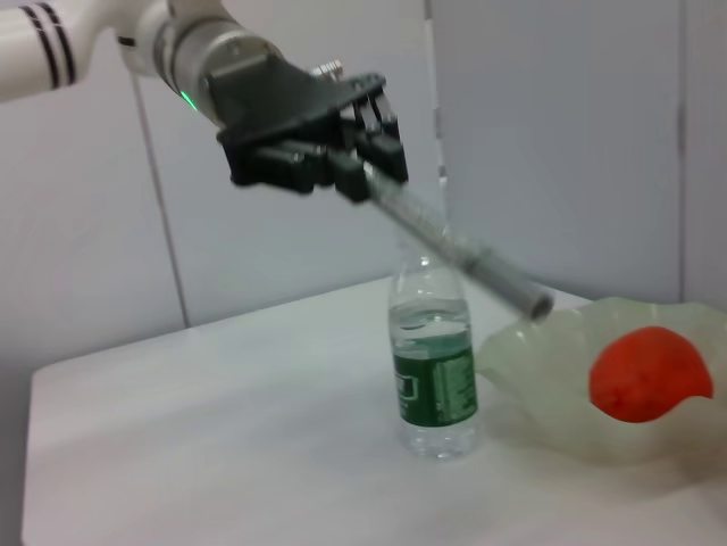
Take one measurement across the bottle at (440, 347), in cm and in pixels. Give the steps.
Physical span: about 5.5 cm
Endpoints: (393, 351), (470, 345)
Apparent span = sqrt((470 - 393)^2 + (351 - 345)^2) = 77 px
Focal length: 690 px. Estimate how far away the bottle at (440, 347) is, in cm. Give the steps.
Depth = focal length * physical span / apparent span = 690 * 5.5 / 77 = 49.3 cm
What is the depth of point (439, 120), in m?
1.01
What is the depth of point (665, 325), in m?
0.58
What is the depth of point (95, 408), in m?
0.68
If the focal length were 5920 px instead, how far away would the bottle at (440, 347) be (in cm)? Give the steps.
Depth = focal length * physical span / apparent span = 5920 * 5.5 / 77 = 422.9 cm
